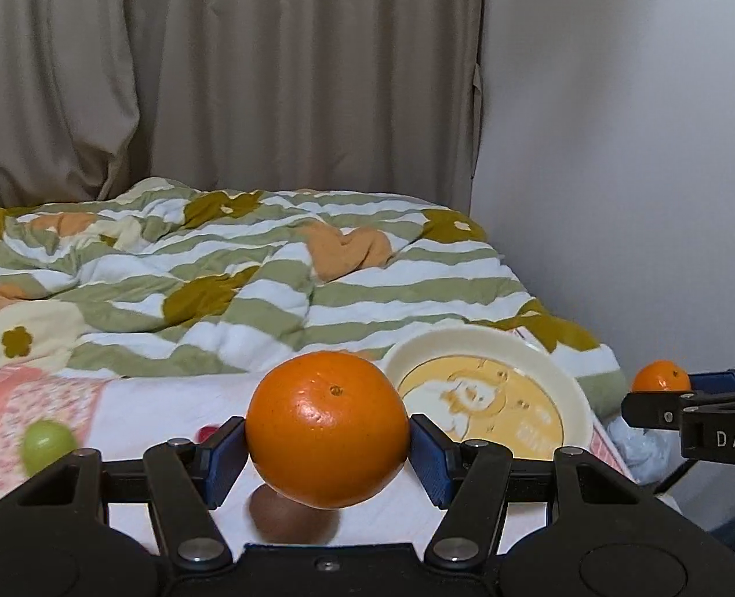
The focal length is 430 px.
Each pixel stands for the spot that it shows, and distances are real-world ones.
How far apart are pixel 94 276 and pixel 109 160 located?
1.707 ft

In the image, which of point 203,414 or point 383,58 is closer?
point 203,414

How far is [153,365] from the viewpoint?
24.31 inches

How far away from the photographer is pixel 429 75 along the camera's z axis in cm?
132.5

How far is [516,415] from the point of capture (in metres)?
0.379

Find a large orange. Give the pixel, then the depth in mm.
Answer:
(326, 429), 126 mm

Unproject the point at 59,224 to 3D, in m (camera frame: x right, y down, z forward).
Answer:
(-0.792, -0.210, 0.910)

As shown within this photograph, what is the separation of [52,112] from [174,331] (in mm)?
953

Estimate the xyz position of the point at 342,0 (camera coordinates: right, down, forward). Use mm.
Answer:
(-57, -944, 1135)

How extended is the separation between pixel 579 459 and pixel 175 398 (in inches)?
13.97

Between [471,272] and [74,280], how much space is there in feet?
2.942

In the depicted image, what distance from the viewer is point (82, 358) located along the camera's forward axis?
0.624m

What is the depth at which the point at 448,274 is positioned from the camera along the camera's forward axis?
0.955 metres

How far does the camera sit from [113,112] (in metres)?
1.038

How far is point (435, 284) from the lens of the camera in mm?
920

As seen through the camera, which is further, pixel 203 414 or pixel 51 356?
pixel 51 356

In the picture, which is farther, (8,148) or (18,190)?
(18,190)

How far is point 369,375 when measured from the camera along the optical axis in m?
0.143
